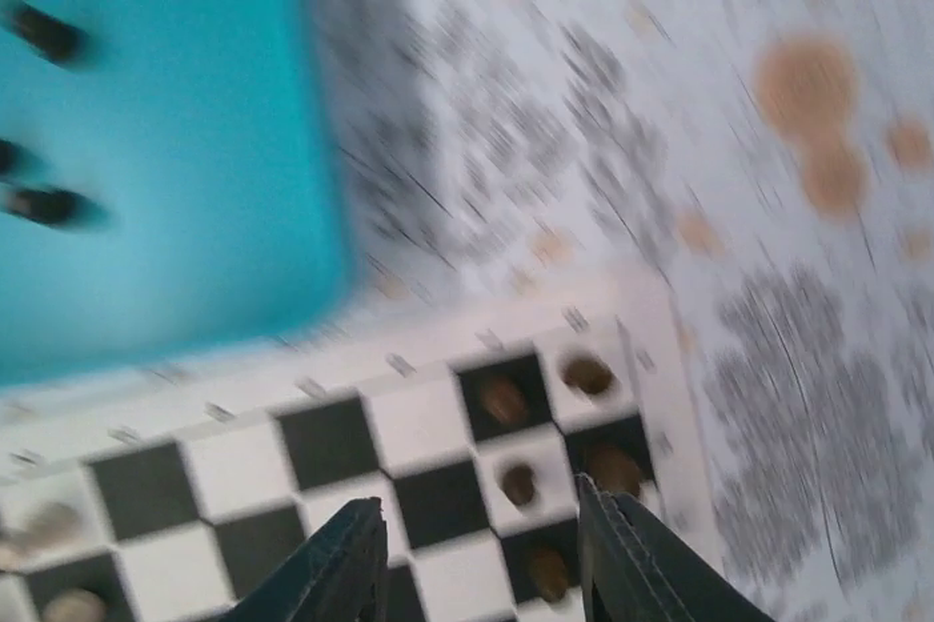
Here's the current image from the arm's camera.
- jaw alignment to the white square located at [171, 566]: 13.0 cm left / 11.5 cm down
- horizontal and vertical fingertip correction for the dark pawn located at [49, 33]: 15.7 cm left / 7.9 cm up
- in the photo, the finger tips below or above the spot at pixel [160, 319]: below
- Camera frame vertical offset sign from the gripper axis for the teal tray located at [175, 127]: up
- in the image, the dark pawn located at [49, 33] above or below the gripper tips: above
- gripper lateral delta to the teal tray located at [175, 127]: 12.2 cm left
